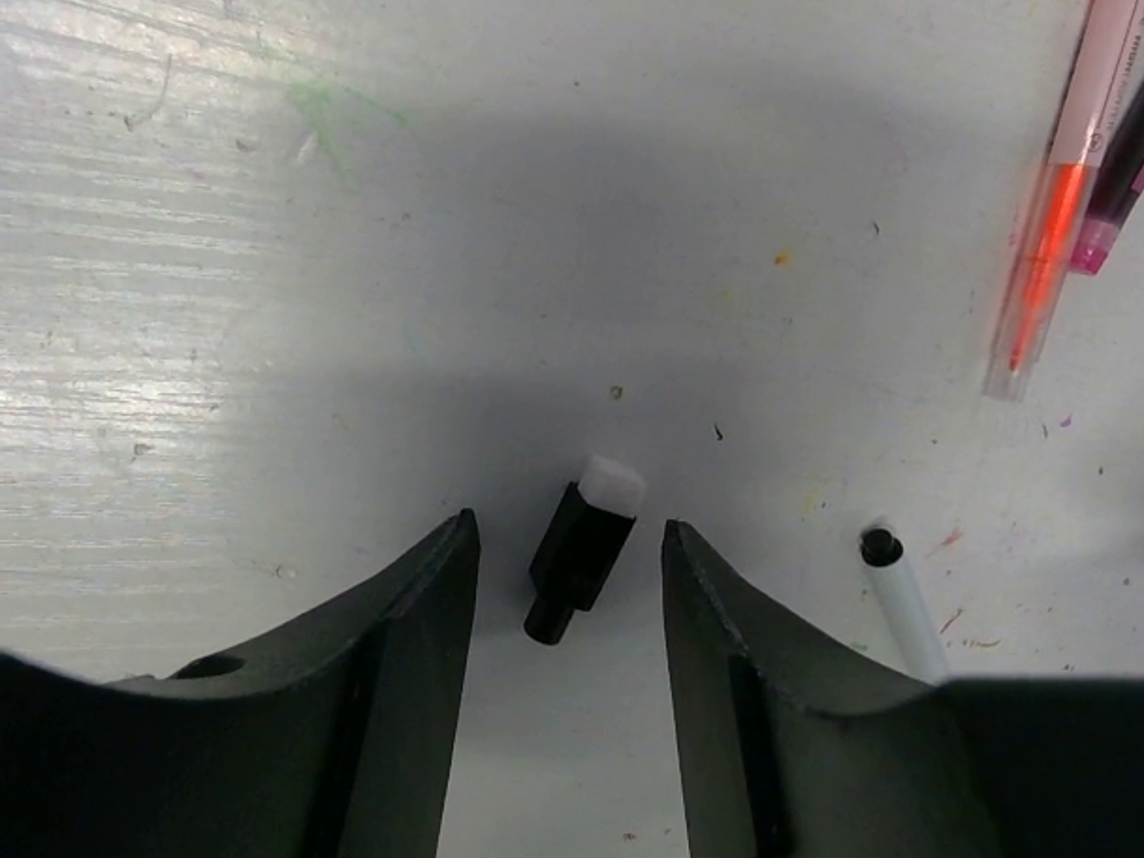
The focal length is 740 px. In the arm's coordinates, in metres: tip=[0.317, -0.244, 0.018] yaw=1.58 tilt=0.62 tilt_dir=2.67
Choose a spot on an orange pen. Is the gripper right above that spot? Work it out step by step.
Orange pen: at (1101, 102)
Where the gripper would land: (570, 534)
Error right in the image ≈ 0.116 m
Error up in the image ≈ 0.085 m
Image right, in the arm's axes = (cos(yaw), sin(yaw)) = (cos(1.58), sin(1.58)) = (-0.009, 1.000)
Image up, in the arm's axes = (-sin(yaw), cos(yaw)) = (-1.000, -0.009)
Move = error right × image right + error up × image up = 0.116 × (-0.009, 1.000) + 0.085 × (-1.000, -0.009) = (-0.086, 0.115) m
Goal = tip + move = (0.317, -0.244) + (-0.086, 0.115) = (0.231, -0.129) m
Length of the move = √((-0.086)² + 0.115²) = 0.144 m
Lined up (within 0.02 m)? 0.144 ≥ 0.02, so no
